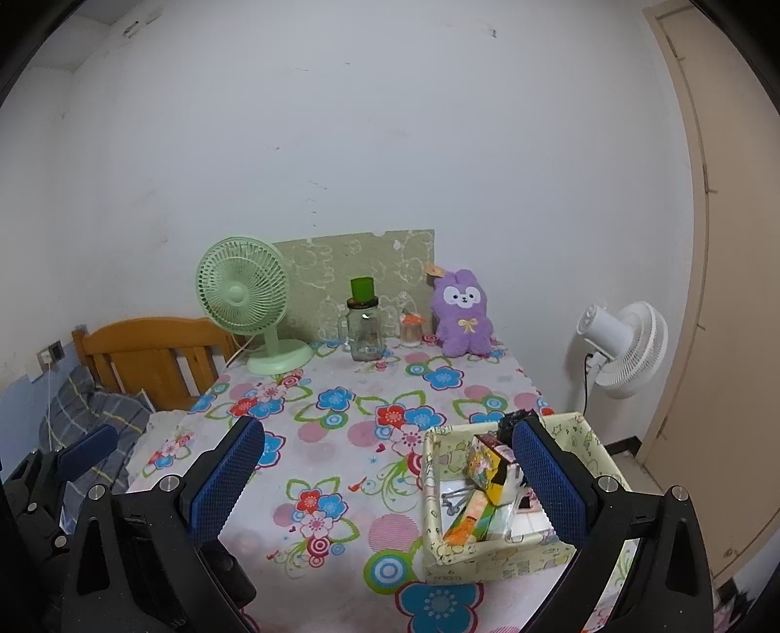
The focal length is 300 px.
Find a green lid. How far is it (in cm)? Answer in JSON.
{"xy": [361, 284], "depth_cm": 64.5}
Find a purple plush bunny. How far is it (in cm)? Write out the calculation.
Position in the image: (458, 302)
Opposite edges: (437, 318), (486, 309)
Size in pixels = √((486 − 437)² + (318 − 309)²) = 50 px
True size ≈ 11.9 cm
Distance = focal length × true size / size in pixels = 300 × 11.9 / 50 = 71.4 cm
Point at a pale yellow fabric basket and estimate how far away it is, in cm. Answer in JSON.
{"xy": [491, 559], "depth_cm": 17.6}
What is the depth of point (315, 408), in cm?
53.2
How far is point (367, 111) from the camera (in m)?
0.600
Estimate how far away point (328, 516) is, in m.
0.312
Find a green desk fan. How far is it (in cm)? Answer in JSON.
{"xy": [242, 275], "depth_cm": 53.0}
